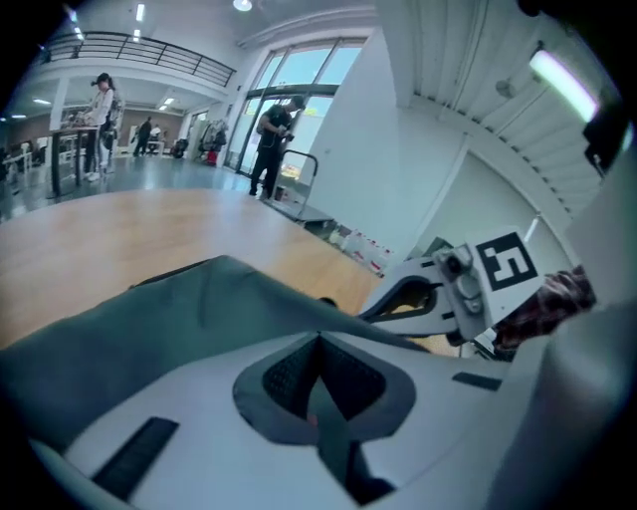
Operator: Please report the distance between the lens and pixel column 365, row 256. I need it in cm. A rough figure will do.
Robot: I'd say 239 centimeters.
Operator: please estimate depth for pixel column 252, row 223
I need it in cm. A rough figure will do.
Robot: Maybe 42 centimeters.
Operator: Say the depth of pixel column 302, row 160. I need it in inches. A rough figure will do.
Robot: Estimated at 108 inches.
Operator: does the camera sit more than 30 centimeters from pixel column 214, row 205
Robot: Yep.
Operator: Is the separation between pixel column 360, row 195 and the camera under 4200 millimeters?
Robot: Yep.
